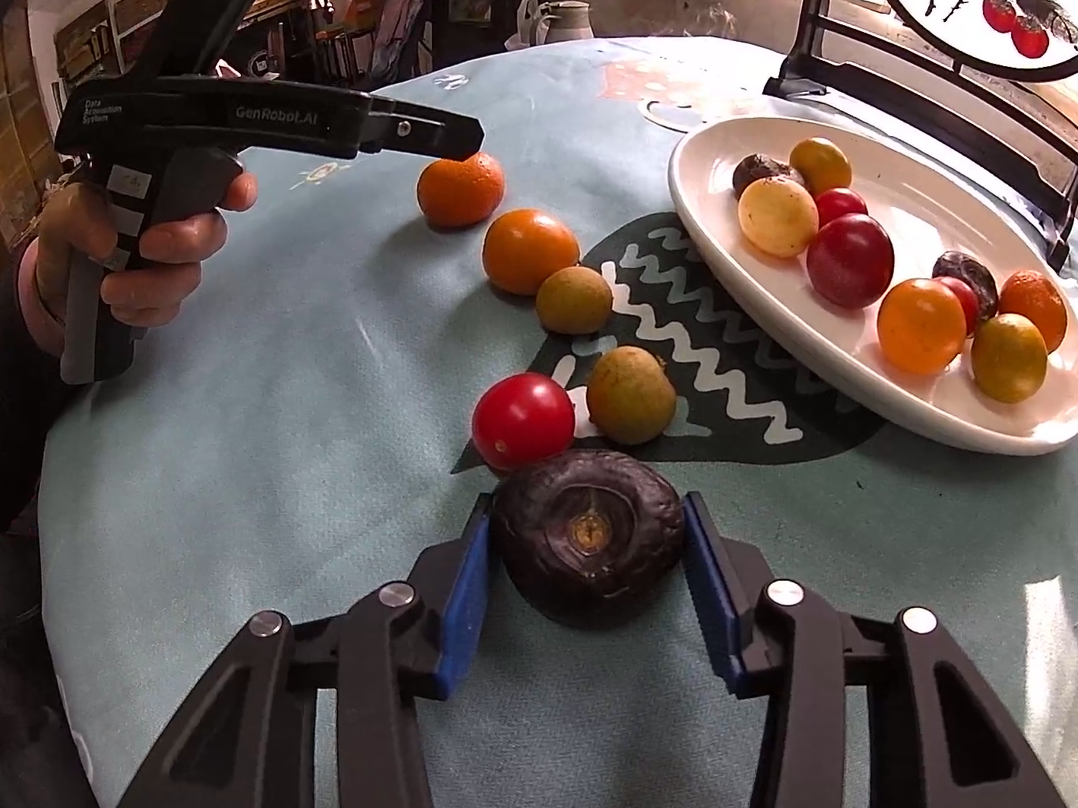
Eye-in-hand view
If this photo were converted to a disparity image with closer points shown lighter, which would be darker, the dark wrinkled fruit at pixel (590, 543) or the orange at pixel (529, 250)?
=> The orange
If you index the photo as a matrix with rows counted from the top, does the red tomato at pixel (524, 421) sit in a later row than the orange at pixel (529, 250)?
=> Yes
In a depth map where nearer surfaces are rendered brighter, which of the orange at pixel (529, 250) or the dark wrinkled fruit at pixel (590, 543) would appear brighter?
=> The dark wrinkled fruit
